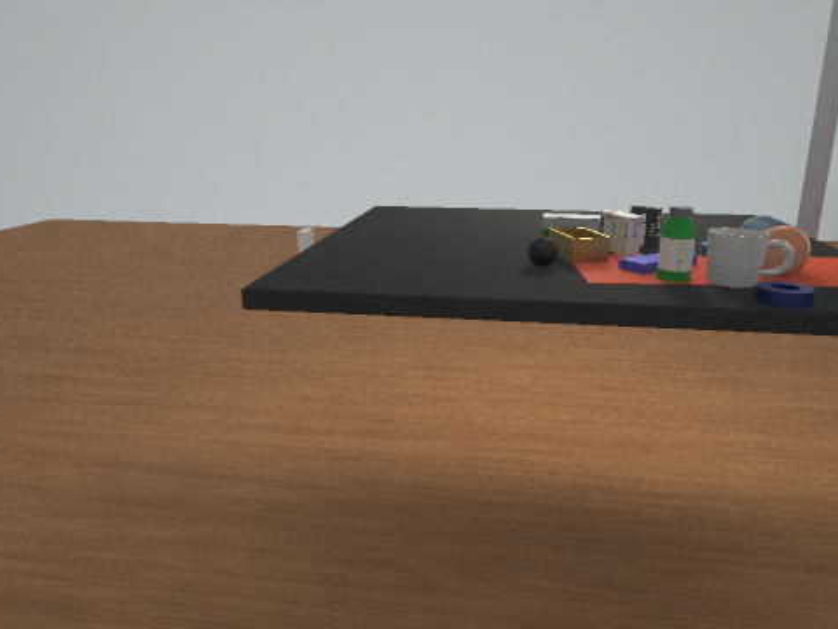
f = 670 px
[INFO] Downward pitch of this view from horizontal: 16°
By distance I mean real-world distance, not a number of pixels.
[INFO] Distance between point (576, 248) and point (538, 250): 0.08 metres
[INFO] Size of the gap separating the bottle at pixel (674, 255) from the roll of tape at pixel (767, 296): 0.10 metres
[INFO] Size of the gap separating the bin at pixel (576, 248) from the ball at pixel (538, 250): 0.03 metres
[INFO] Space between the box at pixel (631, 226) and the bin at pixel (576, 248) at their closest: 0.04 metres
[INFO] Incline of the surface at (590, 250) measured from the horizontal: 90°
